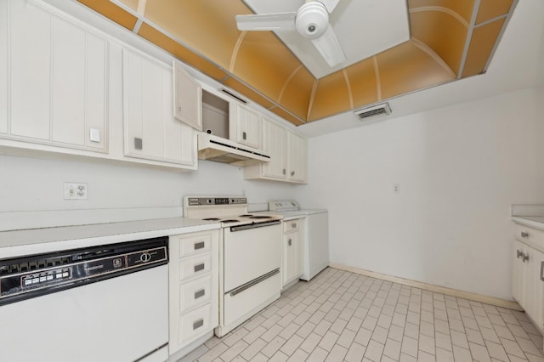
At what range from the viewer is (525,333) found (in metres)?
1.62

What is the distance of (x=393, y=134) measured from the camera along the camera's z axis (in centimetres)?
275

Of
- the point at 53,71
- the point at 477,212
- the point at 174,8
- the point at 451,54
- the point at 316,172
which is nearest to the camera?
the point at 53,71

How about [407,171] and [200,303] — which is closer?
[200,303]

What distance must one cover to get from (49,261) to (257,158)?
1821mm

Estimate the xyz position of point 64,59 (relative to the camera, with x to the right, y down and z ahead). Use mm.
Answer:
(-1220, -716, 1133)

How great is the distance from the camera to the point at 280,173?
114 inches

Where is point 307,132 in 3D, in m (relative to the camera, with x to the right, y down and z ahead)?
(0.62, -0.85, 3.41)

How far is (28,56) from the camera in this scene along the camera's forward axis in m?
1.02

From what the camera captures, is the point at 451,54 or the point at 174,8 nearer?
the point at 174,8

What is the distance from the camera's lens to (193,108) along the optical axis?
5.65 ft

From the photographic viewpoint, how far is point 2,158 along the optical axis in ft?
3.76

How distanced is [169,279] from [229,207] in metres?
1.19

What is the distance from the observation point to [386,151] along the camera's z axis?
281 cm

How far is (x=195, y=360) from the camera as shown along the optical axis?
1381 millimetres

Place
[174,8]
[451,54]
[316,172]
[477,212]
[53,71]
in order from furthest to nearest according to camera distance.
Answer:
[316,172] → [477,212] → [451,54] → [174,8] → [53,71]

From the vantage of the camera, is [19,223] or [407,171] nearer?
[19,223]

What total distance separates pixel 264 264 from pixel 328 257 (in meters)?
1.65

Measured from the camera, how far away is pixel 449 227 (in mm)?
2355

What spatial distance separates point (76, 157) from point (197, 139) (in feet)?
2.78

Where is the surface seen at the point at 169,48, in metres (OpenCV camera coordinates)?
(-0.81, -1.05, 1.53)

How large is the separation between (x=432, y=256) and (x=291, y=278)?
181 cm

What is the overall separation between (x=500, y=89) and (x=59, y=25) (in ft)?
12.4
